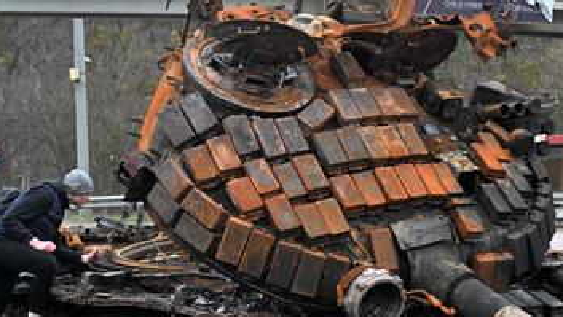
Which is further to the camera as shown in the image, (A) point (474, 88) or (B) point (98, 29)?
(B) point (98, 29)

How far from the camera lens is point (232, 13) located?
9.49 metres

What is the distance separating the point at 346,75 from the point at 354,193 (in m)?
1.28

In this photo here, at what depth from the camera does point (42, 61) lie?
60.7m

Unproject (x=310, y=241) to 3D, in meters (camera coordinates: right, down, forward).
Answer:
(0.18, 0.53, 7.79)

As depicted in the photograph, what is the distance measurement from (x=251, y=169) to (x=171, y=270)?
74.5 inches

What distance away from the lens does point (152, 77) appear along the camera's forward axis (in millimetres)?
57289

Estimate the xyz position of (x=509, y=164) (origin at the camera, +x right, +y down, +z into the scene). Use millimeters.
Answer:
(1728, 48, 9176)

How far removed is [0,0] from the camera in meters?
26.9

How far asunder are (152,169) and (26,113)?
166ft

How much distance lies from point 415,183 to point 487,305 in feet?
4.08

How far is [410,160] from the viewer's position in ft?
28.1

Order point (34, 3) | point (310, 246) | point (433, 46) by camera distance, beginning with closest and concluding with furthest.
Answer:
point (310, 246) < point (433, 46) < point (34, 3)

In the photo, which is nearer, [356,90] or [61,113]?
[356,90]

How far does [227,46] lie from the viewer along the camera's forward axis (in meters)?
8.80

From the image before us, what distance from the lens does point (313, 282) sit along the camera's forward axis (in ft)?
25.0

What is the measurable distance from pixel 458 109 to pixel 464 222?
1.24 m

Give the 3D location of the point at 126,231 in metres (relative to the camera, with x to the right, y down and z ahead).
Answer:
(-1.55, 0.74, 12.38)

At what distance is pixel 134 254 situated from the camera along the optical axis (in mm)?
10911

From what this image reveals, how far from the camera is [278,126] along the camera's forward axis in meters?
8.30

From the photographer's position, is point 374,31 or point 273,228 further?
point 374,31

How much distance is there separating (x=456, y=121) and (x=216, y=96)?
1.99 meters

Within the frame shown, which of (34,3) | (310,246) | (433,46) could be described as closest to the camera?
(310,246)
